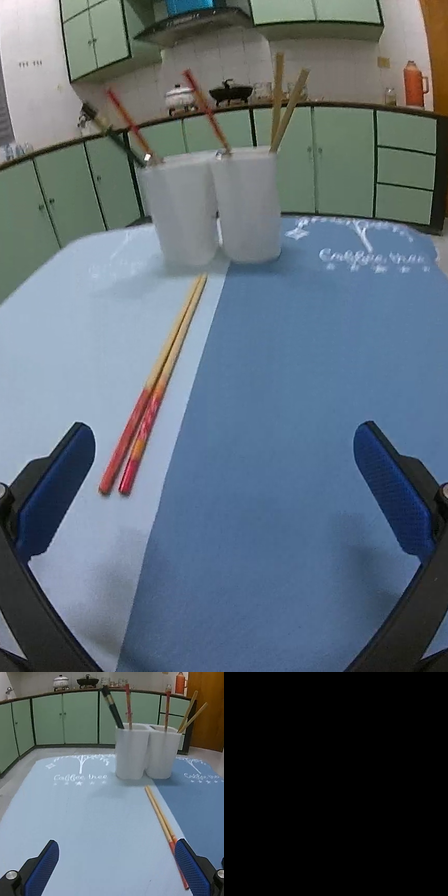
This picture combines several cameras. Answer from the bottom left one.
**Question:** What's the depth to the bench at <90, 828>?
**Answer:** 0.254 m

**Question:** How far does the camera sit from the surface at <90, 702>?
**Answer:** 1.813 m

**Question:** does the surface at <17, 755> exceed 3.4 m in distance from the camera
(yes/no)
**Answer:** No

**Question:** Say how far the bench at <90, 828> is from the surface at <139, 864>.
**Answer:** 0.098 m

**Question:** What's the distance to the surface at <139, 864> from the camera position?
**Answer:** 0.198 m

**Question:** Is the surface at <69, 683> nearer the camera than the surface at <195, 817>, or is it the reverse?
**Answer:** The surface at <195, 817>

